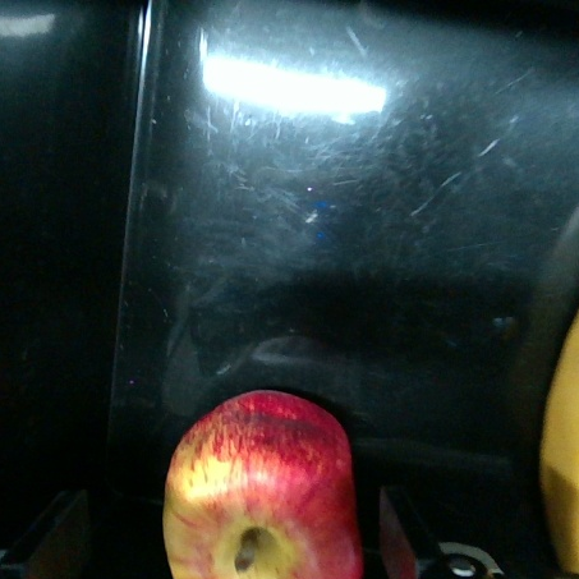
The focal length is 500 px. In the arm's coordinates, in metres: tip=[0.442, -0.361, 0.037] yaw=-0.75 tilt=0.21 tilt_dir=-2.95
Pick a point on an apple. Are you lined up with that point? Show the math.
Apple: at (262, 540)
Where the gripper would land: (237, 499)
Offset right in the image ≈ 0.010 m
Offset up in the image ≈ -0.005 m
Image right, in the arm's axes = (cos(yaw), sin(yaw)) = (cos(-0.75), sin(-0.75)) = (0.732, -0.682)
Image up, in the arm's axes = (-sin(yaw), cos(yaw)) = (0.682, 0.732)
Move = offset right × image right + offset up × image up = 0.010 × (0.732, -0.682) + (-0.005) × (0.682, 0.732) = (0.004, -0.010) m
Goal = tip + move = (0.442, -0.361) + (0.004, -0.010) = (0.446, -0.371) m
Distance to move = √(0.004² + (-0.010)²) = 0.011 m
Lined up (within 0.02 m)? 0.011 < 0.02, so yes
